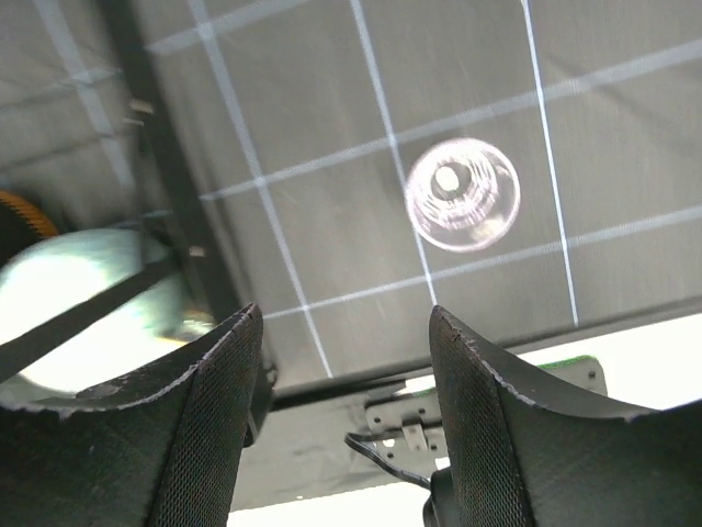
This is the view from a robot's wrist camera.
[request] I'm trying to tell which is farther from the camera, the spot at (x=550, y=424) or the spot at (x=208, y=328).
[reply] spot at (x=208, y=328)
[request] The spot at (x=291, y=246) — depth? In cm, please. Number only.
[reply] 34.3
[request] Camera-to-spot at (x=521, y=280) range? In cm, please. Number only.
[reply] 33.4
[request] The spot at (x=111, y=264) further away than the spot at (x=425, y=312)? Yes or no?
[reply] No
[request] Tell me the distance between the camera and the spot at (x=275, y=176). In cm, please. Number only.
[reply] 32.6
